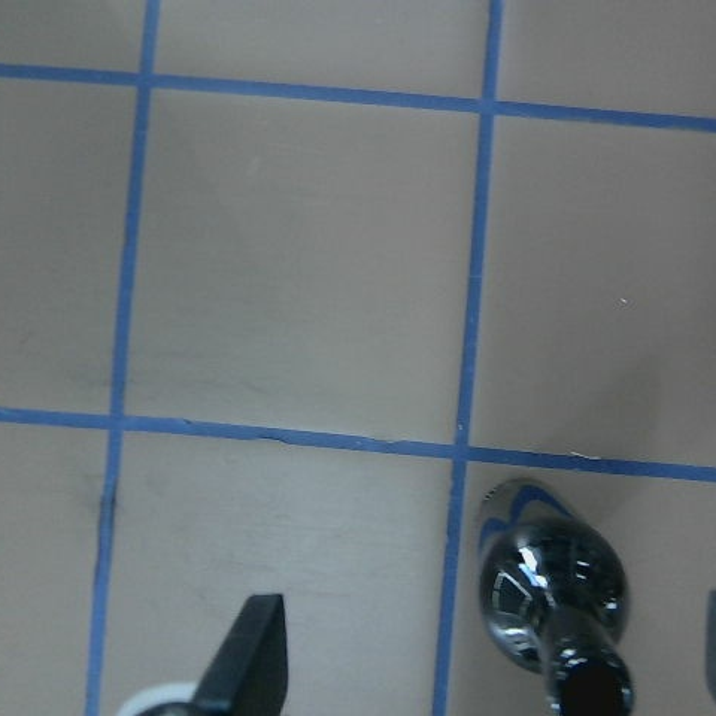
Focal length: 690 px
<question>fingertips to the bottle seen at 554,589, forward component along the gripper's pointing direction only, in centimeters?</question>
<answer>approximately 14.0cm</answer>
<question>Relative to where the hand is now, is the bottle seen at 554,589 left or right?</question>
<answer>right</answer>
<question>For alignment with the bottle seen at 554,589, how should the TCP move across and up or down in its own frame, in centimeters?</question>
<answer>right by 3.9cm and down by 5.9cm</answer>
